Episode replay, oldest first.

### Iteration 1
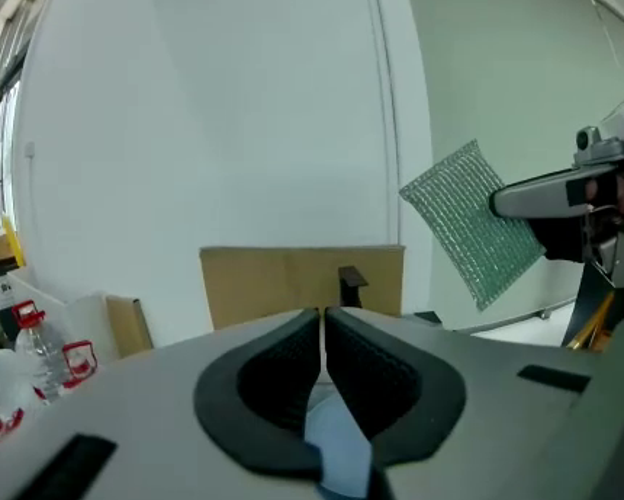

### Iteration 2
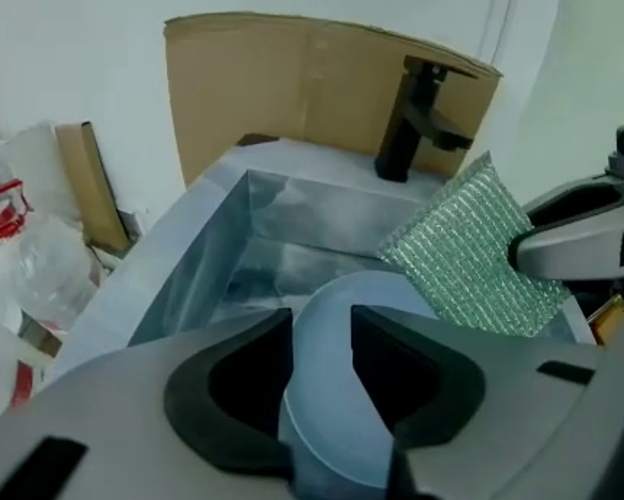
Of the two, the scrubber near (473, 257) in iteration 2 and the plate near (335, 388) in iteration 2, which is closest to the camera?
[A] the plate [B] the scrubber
B
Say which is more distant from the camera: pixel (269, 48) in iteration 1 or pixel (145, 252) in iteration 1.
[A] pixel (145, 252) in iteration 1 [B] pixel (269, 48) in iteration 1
A
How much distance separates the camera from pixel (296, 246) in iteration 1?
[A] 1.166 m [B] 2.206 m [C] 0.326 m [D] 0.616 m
D
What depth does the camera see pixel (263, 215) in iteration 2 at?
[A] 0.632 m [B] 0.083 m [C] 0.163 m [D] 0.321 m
D
